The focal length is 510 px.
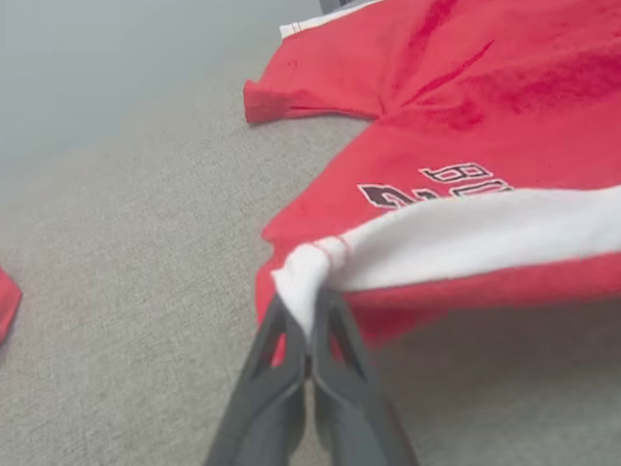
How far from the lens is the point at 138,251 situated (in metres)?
0.257

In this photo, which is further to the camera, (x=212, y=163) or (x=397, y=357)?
(x=212, y=163)

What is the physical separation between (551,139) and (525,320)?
78 mm

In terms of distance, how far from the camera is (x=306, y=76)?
305 millimetres

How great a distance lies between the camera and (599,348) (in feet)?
0.518

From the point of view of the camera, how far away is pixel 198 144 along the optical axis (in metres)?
0.320

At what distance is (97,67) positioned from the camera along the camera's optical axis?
65.1 centimetres

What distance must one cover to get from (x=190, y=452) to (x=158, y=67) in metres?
0.608

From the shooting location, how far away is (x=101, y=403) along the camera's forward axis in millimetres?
197

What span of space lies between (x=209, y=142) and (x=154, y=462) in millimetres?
197

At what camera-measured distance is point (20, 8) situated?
23.07 inches

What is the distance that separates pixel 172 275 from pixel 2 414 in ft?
0.293

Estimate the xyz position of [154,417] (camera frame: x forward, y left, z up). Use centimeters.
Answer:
(18.5, 5.6, -6.7)

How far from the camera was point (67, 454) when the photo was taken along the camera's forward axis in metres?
0.187

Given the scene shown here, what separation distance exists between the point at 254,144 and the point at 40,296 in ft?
0.453

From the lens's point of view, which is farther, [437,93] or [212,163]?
[212,163]

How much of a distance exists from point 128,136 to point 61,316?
175 millimetres

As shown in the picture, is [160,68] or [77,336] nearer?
[77,336]

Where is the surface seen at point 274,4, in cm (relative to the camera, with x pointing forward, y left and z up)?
(69.2, 4.9, 31.1)

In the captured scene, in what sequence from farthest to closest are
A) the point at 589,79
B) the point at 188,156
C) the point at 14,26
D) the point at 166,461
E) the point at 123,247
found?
the point at 14,26 > the point at 188,156 > the point at 123,247 > the point at 589,79 > the point at 166,461

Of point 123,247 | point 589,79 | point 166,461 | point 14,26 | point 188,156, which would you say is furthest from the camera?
point 14,26

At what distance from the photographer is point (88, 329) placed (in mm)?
228

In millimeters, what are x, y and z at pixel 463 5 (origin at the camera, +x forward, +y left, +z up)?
(289, -88, 130)
